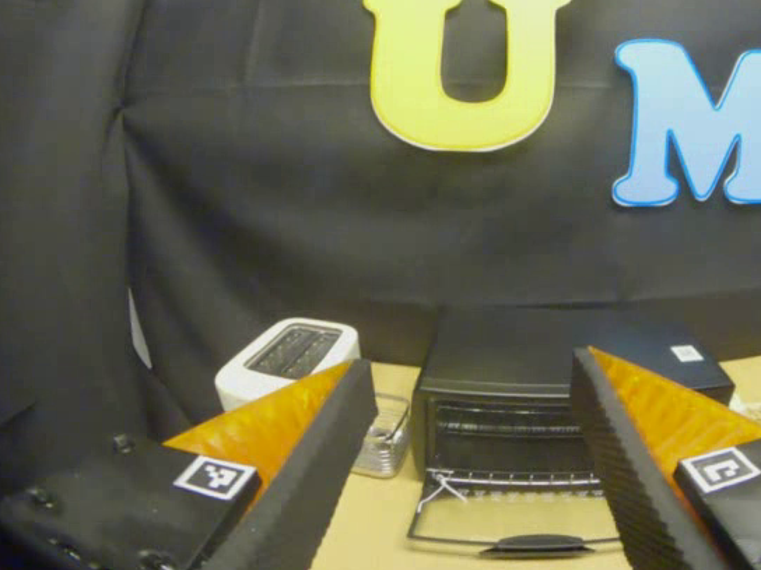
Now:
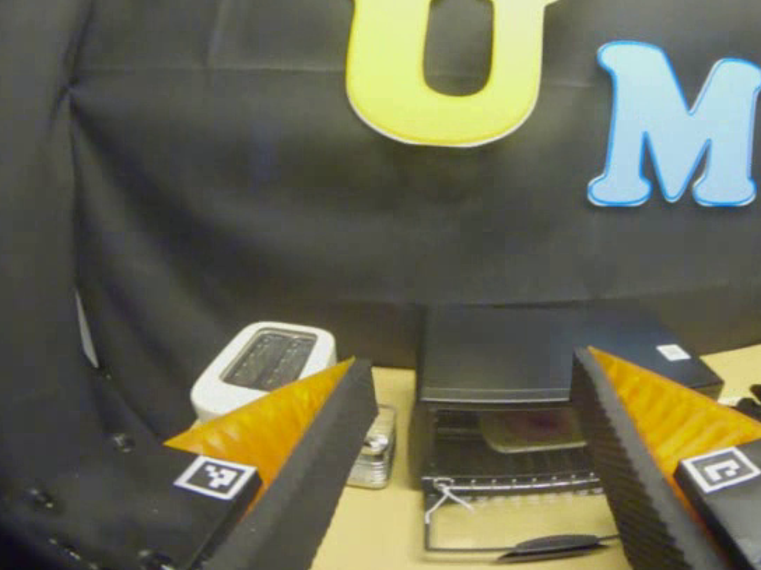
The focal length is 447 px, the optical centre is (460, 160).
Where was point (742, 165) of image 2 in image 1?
out of view
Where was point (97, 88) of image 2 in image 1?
[145, 108]
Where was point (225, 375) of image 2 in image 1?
[251, 364]
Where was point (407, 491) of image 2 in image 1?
[413, 482]
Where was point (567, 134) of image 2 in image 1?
[589, 135]
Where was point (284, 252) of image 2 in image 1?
[319, 254]
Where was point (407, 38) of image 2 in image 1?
[426, 49]
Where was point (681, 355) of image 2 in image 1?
[695, 356]
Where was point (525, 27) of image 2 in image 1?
[538, 31]
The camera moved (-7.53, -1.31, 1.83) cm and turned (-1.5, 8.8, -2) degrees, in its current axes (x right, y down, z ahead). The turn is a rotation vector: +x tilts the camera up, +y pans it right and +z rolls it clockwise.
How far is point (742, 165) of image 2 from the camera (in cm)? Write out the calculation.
In image 1: out of view, so can't triangulate
Depth by eye ~ 76.0 cm
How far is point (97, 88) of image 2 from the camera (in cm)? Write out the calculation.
In image 1: (145, 108)
Lens distortion: too large to triangulate
Depth by eye ~ 61.2 cm
